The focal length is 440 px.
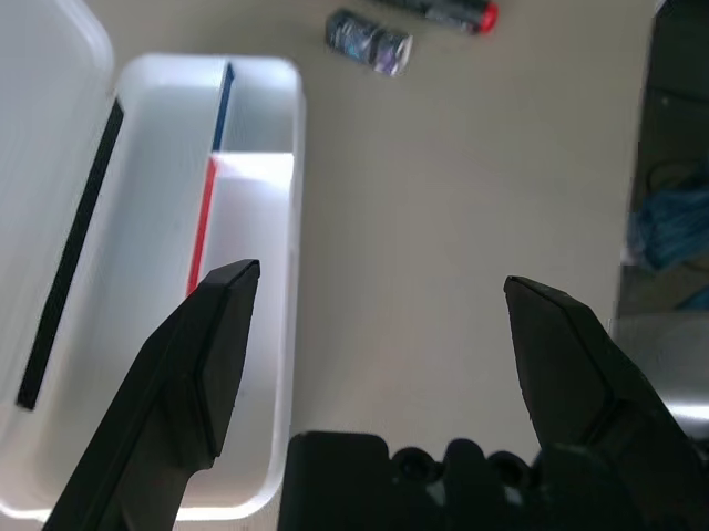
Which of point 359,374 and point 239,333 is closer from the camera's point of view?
point 239,333

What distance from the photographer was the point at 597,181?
212mm

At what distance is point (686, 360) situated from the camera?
1.004 feet

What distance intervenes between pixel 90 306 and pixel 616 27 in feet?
1.056

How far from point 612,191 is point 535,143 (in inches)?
1.71

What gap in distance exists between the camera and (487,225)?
19.9 centimetres

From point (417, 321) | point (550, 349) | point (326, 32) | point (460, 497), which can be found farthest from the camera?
point (326, 32)

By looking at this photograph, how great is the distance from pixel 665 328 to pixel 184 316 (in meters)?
0.362

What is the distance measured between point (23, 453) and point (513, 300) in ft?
0.523

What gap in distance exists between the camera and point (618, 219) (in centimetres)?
20.1

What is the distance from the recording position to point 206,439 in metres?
0.085

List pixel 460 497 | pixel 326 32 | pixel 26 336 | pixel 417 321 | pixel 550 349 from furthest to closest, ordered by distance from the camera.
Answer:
pixel 326 32 > pixel 417 321 > pixel 26 336 > pixel 550 349 > pixel 460 497

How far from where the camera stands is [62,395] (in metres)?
0.151

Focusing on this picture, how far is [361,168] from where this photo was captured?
21.2 cm

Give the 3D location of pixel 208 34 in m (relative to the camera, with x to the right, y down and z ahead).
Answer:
(-0.085, -0.137, 0.257)

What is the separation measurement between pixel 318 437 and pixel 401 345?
0.111m

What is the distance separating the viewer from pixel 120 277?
17.2 cm

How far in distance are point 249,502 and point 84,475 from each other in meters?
0.089

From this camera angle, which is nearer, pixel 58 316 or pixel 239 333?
pixel 239 333

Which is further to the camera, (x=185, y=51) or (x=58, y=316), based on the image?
(x=185, y=51)

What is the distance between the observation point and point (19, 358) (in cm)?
13.8

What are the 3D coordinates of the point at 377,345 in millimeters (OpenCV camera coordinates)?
(9, 31, 171)

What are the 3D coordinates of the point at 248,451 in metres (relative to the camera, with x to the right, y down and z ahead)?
(-0.036, 0.063, 0.148)
